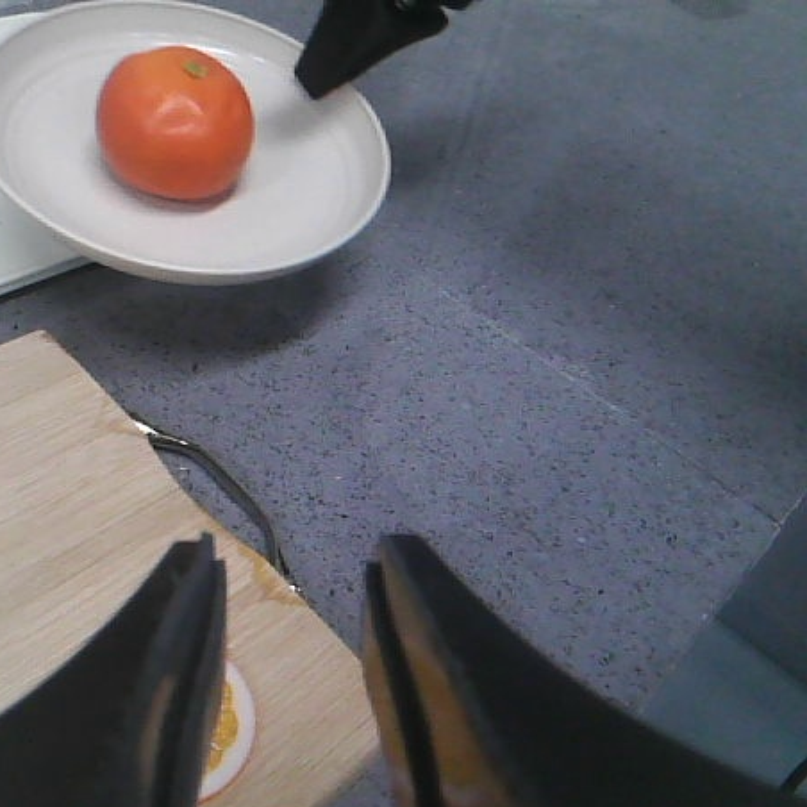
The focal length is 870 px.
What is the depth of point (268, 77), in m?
0.484
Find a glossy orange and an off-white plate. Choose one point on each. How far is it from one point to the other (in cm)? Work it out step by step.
Glossy orange: pixel (174, 108), depth ≈ 38.6 cm
Off-white plate: pixel (316, 177), depth ≈ 44.9 cm
Gap in the image plane ≈ 6.6 cm
Depth gap = 44.9 − 38.6 = 6.3 cm
Total distance = √(gap in the image plane² + depth gap²) = √(6.6² + 6.3²) = 9.1 cm
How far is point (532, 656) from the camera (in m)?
0.085
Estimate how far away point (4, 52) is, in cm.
41.6
